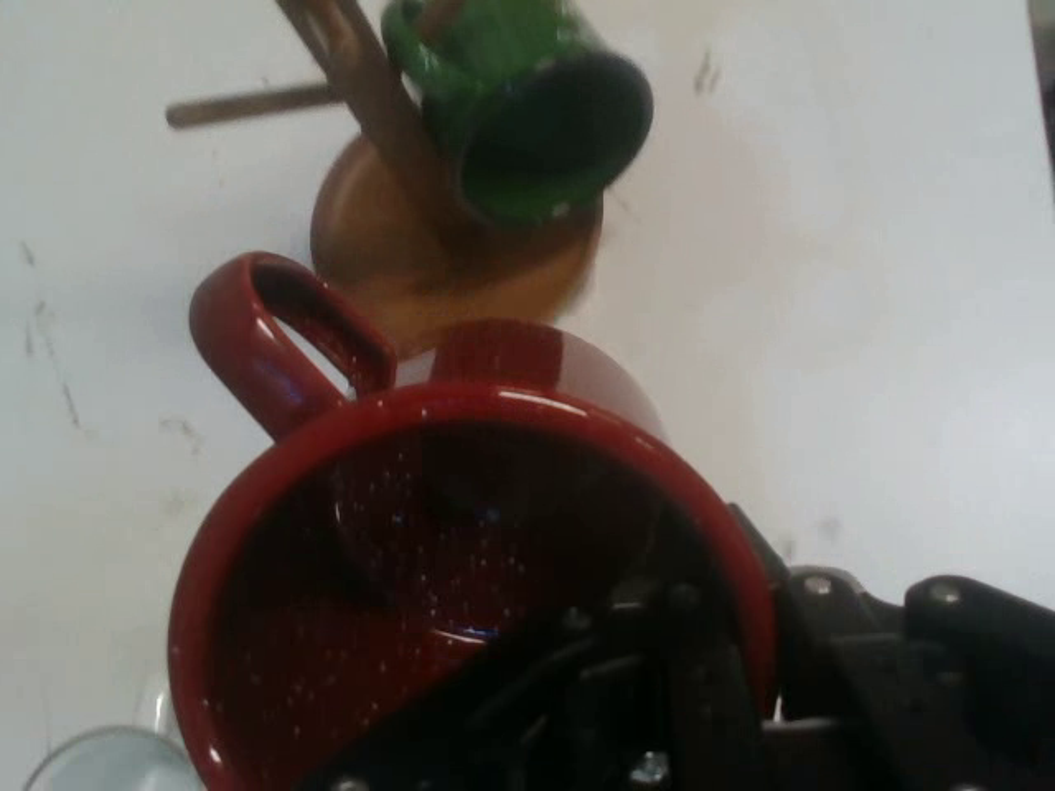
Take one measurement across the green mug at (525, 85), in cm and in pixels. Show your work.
Real size: about 7.6 cm
Edge pixels: (430, 133), (604, 46)
Size in the image = sqrt((604 - 430)^2 + (133 - 46)^2) = 195 px
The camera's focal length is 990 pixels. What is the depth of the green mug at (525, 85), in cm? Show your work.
Depth = focal length * real size / size in the image = 990 * 7.6 / 195 = 38.6 cm
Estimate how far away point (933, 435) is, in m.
0.438
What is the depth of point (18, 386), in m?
0.536
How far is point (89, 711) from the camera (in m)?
0.476
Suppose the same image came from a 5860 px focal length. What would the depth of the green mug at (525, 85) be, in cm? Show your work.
Depth = focal length * real size / size in the image = 5860 * 7.6 / 195 = 228.4 cm
